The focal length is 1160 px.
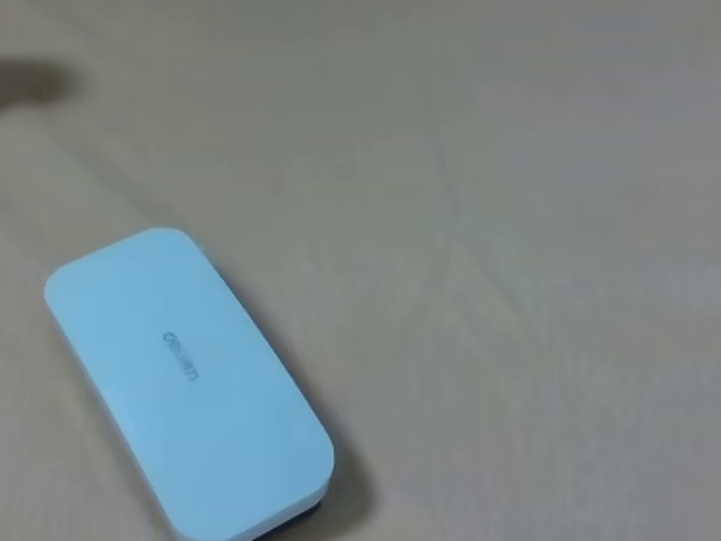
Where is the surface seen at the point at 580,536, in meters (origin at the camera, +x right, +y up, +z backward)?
(0.074, -0.090, -0.409)

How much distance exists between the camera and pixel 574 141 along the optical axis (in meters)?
0.527

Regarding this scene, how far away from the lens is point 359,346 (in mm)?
451

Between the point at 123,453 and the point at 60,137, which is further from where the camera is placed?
the point at 60,137

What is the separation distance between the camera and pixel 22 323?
0.449m

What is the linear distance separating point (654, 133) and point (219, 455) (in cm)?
26.2

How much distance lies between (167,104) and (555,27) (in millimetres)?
194

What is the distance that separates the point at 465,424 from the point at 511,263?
80 millimetres

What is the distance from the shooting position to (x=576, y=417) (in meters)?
0.438

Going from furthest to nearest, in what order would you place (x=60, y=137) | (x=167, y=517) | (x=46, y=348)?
(x=60, y=137), (x=46, y=348), (x=167, y=517)

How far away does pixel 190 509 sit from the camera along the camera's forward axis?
377mm

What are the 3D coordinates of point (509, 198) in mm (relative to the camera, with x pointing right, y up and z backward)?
(64, 31, -504)

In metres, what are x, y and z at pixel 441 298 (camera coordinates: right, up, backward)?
(0.032, -0.011, -0.468)

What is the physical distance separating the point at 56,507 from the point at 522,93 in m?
0.282

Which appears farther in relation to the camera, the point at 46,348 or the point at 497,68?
the point at 497,68

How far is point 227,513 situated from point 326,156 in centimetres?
19.0

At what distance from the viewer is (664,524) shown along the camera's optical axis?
414mm

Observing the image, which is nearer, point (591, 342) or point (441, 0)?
point (591, 342)

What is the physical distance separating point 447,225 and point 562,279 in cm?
5.2

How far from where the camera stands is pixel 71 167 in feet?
1.645

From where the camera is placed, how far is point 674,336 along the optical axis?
463 mm

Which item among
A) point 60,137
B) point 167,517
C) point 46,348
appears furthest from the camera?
point 60,137

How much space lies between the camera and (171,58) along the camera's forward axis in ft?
1.800
